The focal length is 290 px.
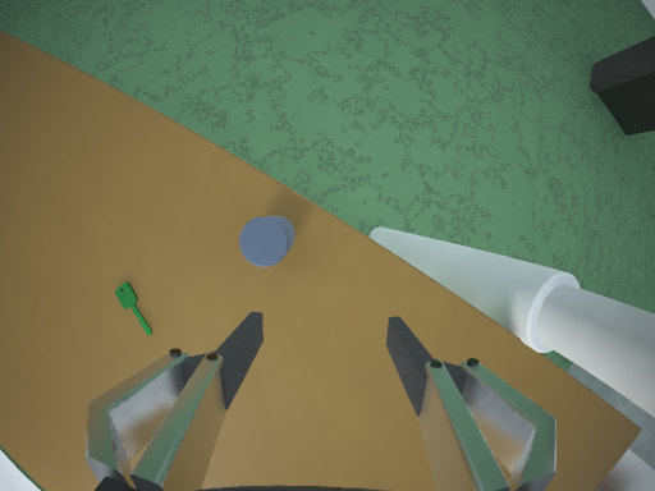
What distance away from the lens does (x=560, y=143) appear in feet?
3.609

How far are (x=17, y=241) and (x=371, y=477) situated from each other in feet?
1.745

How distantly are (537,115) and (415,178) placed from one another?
0.804 meters

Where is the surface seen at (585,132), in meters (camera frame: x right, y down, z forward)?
(1.473, -0.647, 1.097)

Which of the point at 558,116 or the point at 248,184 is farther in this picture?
the point at 558,116

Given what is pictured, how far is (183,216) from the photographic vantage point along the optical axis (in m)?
0.224

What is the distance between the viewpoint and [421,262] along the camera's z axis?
0.546m

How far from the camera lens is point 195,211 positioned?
0.736ft

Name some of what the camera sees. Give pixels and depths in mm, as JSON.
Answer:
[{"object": "cylinder", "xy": [266, 239], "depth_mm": 171}, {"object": "key", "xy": [131, 301], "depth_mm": 227}]

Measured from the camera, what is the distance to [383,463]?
26.2 cm

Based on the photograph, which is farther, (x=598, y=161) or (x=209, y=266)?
(x=598, y=161)

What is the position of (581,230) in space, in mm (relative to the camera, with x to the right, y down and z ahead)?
(1393, -81, 1157)

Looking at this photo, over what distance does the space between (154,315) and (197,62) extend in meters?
1.226

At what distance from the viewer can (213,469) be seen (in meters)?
0.257

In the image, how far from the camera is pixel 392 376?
24.8cm

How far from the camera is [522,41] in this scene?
1.030 meters

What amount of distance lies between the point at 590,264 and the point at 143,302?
1942 millimetres
